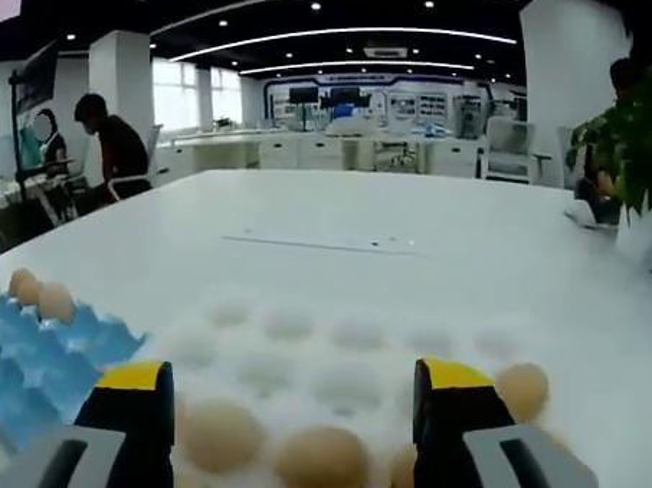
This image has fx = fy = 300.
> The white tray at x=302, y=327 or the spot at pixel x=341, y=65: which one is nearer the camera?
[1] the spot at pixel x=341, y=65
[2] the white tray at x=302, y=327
2
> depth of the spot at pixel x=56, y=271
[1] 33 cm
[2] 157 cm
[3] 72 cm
1
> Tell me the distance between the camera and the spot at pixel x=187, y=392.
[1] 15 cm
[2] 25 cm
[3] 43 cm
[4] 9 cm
1
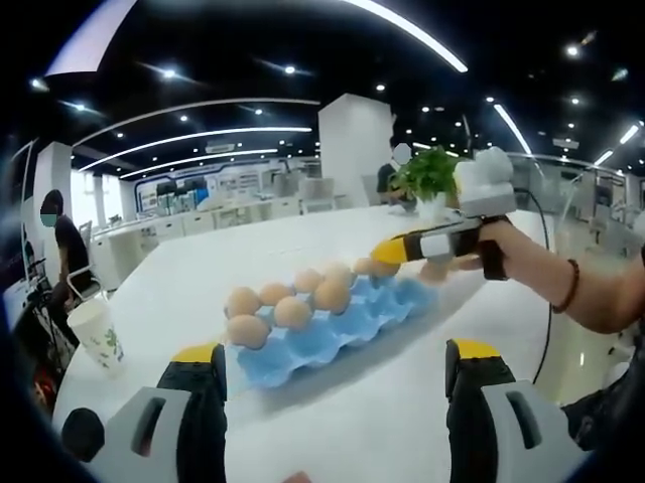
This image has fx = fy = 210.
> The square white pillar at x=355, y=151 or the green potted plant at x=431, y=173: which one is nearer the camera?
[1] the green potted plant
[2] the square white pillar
1
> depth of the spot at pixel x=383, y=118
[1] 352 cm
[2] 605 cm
1
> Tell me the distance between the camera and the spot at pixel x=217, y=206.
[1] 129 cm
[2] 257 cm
2
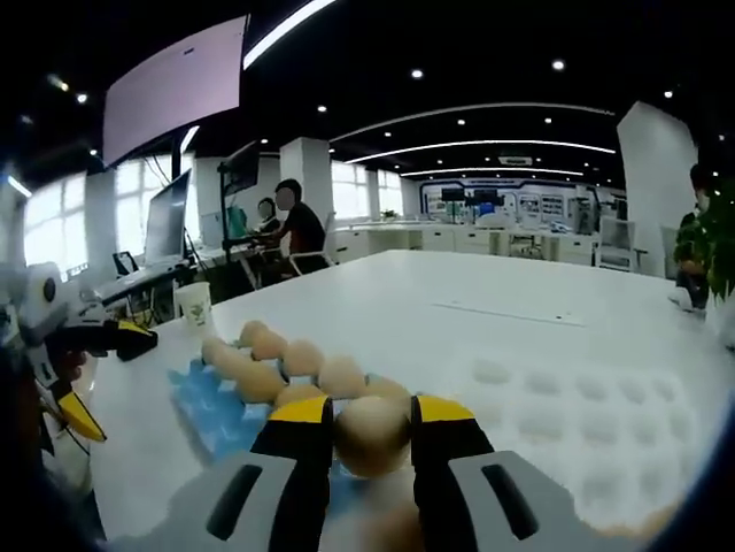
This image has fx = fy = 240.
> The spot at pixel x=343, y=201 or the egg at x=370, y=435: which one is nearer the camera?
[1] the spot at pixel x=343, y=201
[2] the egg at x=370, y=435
2
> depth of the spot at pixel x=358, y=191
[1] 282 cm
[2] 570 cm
2
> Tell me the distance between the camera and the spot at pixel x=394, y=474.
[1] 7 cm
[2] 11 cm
2
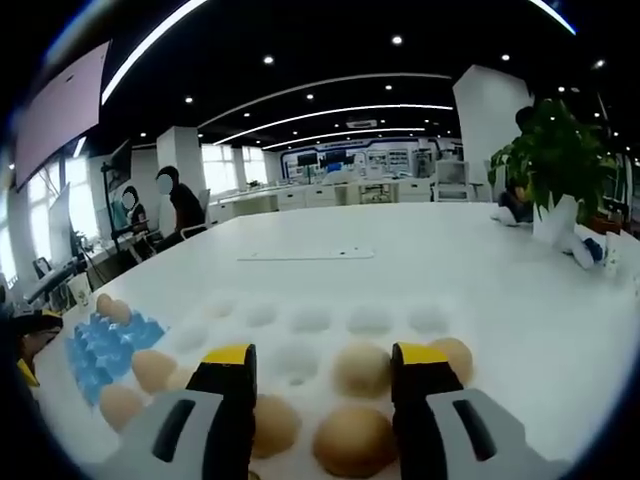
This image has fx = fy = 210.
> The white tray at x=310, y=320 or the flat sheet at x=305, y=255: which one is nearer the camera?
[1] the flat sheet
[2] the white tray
2
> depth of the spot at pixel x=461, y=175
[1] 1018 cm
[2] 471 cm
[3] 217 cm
3
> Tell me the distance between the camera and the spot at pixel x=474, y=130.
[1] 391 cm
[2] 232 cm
2
